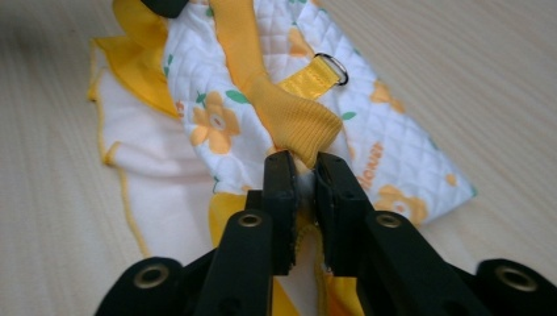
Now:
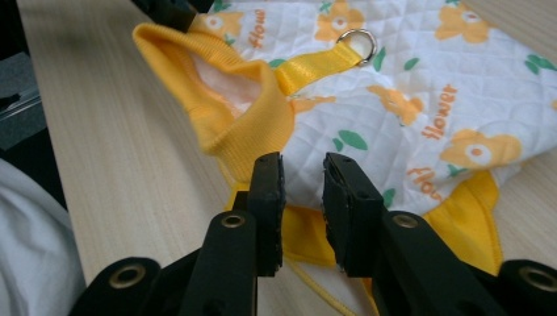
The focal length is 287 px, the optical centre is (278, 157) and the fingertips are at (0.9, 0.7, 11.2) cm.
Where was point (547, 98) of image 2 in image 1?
[442, 171]
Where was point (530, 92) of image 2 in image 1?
[432, 164]
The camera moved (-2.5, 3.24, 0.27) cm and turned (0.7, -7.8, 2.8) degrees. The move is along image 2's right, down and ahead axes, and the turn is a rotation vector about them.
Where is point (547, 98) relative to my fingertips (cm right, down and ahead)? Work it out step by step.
Match in image 1: (442, 171)
Lens distortion: small
Without the rotation = (442, 171) rotated by (-0.7, 7.8, -2.8) degrees = (499, 166)
Shift in y = 166 - 98 = 68 px
Pixels from centre = 166 - 157 = 9 px
Depth = (focal length * move down - pixels from centre * move ahead) / shift = (287 * 3.24 - 9 * 0.27) / 68 = (929.88 - 2.43) / 68 = 927.45 / 68 = 13.6 cm
Right of the camera: about 12.9 cm
Down from the camera: about -2.9 cm
From the fingertips = (right, down, depth) - fingertips = (12.9, -2.9, 13.6) - (0.9, 0.7, 11.2) = (12.0, -3.6, 2.4) cm
Between the fingers? no
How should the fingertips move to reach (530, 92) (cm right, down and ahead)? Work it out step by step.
Match in image 1: (432, 164)
Lens distortion: small
Without the rotation = (432, 164) rotated by (-0.7, 7.8, -2.8) degrees = (487, 159)
Shift in y = 159 - 92 = 67 px
Pixels from centre = 159 - 157 = 2 px
Depth = (focal length * move down - pixels from centre * move ahead) / shift = (287 * 3.24 - 2 * 0.27) / 67 = (929.88 - 0.54) / 67 = 929.34 / 67 = 13.9 cm
Right of the camera: about 12.4 cm
Down from the camera: about -3.2 cm
From the fingertips = (right, down, depth) - fingertips = (12.4, -3.2, 13.9) - (0.9, 0.7, 11.2) = (11.5, -3.9, 2.7) cm
Between the fingers? no
